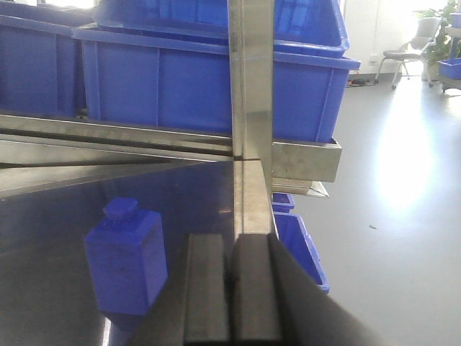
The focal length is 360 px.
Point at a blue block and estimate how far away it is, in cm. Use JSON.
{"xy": [124, 246], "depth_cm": 23.2}
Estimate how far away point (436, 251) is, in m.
1.402
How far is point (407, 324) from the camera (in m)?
1.253
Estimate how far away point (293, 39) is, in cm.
89.0
